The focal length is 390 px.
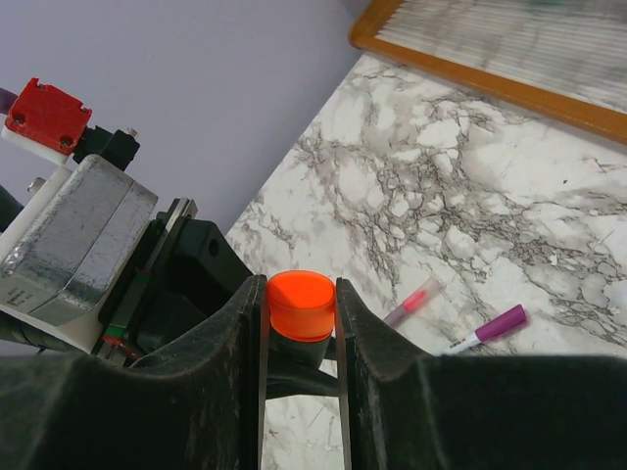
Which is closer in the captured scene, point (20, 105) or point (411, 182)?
point (20, 105)

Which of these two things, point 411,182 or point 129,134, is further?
point 411,182

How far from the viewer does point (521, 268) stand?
1.039 feet

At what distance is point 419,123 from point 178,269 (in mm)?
390

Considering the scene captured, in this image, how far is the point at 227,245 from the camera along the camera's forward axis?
17.8cm

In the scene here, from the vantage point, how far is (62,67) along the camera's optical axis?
513mm

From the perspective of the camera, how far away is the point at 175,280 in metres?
0.166

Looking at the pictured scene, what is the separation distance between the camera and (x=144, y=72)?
55.7 cm

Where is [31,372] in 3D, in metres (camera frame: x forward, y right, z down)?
(0.033, -0.025, 0.012)

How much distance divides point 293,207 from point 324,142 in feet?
0.373

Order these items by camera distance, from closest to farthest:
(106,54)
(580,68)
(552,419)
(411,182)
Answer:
(552,419) < (580,68) < (411,182) < (106,54)

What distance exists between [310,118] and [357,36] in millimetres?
158

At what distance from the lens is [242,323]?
98 mm

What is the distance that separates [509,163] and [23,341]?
0.392m

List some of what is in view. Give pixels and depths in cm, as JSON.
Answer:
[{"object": "bright orange cap", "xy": [301, 303], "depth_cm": 13.6}]

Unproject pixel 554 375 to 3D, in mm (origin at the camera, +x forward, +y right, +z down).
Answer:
(32, 20, 12)

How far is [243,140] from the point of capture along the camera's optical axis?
0.668 meters

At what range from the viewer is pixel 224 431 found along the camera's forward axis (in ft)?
0.237
